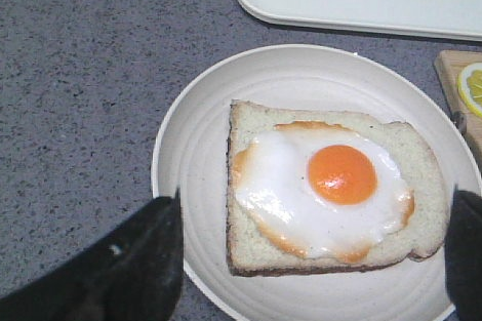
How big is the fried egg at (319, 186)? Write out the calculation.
True size ≈ 8.9 cm
Edges: (275, 128), (368, 250)
Size in the image = √((368 − 275)² + (250 − 128)²) = 153 px
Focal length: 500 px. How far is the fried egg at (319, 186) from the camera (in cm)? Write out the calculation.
Distance = focal length × true size ÷ size in the image = 500 × 8.9 ÷ 153 = 29.1 cm
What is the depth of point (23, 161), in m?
0.281
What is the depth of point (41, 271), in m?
0.249
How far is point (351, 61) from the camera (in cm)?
36.2
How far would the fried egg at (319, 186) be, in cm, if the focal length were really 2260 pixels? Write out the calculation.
Distance = focal length × true size ÷ size in the image = 2260 × 8.9 ÷ 153 = 131.5 cm
